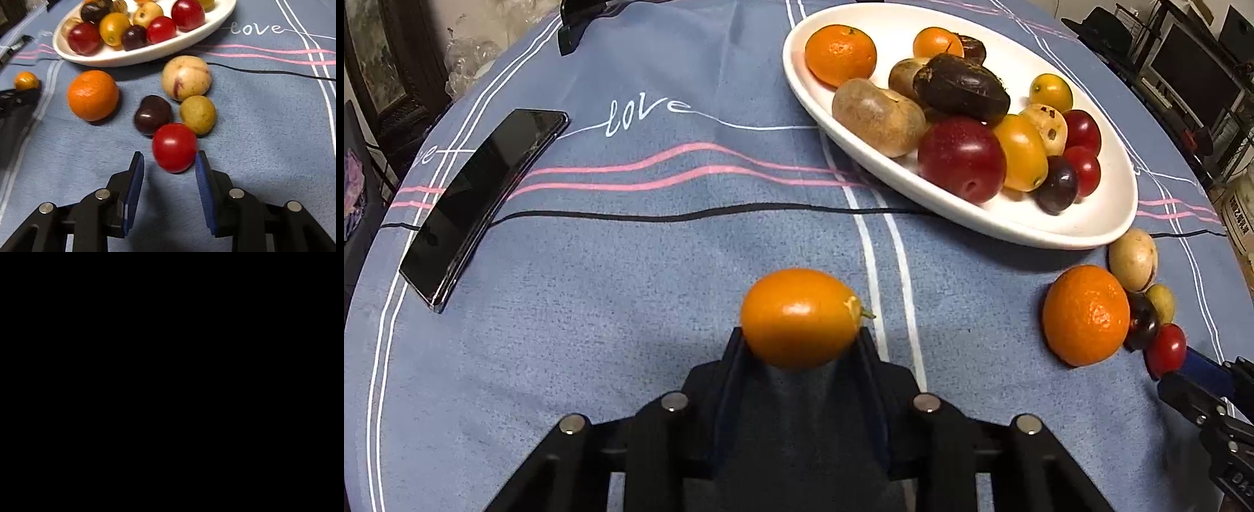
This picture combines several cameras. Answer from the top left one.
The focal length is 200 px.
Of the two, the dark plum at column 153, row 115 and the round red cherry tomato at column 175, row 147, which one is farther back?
the dark plum
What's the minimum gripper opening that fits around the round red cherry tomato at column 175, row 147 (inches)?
approximately 1.1 in
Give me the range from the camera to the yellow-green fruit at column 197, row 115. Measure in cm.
approximately 13.1 cm
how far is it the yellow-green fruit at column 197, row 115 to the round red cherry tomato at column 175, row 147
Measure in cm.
approximately 3.0 cm
